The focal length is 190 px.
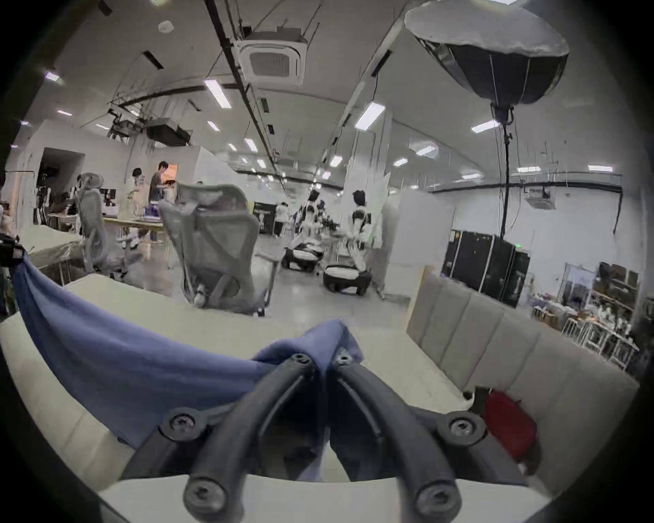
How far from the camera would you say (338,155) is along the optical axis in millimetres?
6212

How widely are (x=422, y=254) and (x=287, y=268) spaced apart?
2.404 meters

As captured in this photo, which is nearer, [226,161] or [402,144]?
[402,144]

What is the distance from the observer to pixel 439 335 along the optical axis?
2.276 ft

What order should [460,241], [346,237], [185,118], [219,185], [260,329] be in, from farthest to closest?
[185,118] > [460,241] > [346,237] > [260,329] > [219,185]

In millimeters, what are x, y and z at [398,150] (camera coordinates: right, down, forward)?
(2450, -3797, 5638)

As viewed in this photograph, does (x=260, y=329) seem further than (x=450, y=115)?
No

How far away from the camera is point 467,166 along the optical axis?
19.042 ft

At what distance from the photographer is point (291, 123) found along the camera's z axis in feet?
19.219

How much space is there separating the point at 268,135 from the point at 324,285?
6.642m

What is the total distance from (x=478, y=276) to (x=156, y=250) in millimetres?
6311

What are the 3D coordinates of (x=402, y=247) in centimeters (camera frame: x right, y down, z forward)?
(114.8, -22.1, 281.7)

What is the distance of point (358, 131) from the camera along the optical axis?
16.881ft

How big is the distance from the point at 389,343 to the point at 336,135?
6687 millimetres

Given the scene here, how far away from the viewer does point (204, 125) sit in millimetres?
4903

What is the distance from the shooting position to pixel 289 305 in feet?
7.025

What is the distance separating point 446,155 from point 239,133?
7.764m

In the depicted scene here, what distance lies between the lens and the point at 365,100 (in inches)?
169.83

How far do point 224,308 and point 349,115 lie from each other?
6607 millimetres

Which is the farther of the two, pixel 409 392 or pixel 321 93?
pixel 321 93

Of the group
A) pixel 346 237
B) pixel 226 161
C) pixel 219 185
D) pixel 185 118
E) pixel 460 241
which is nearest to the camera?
pixel 219 185

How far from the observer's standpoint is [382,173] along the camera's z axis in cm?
539.1

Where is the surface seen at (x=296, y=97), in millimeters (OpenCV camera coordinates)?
(-943, -5093, 4550)
